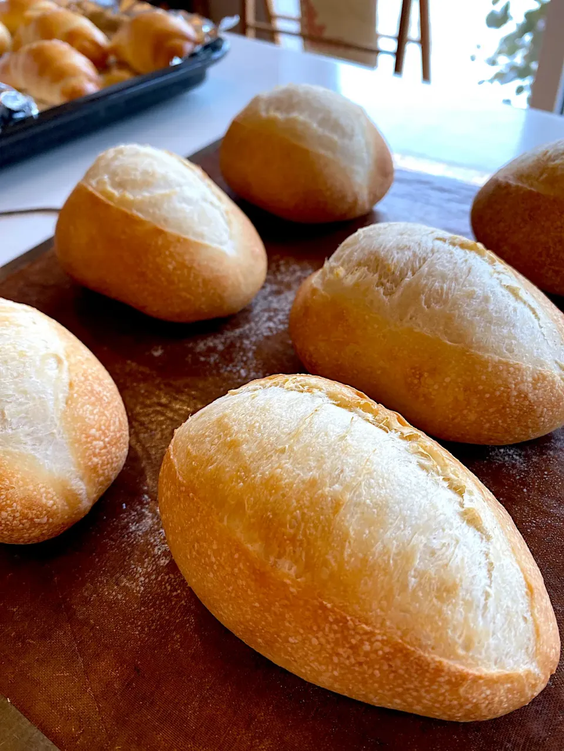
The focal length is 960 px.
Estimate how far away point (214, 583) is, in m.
0.380
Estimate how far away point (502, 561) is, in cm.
37.0
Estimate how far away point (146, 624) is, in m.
0.402
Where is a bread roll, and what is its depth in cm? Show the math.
Location: (158, 237)
Edge pixels: (71, 193), (261, 286)
Size in the image = √((261 - 71)² + (286 - 193)²) = 212 px
Real size ≈ 11.0 cm
Distance = focal length × real size / size in the image = 960 × 11.0 / 212 = 49.8 cm
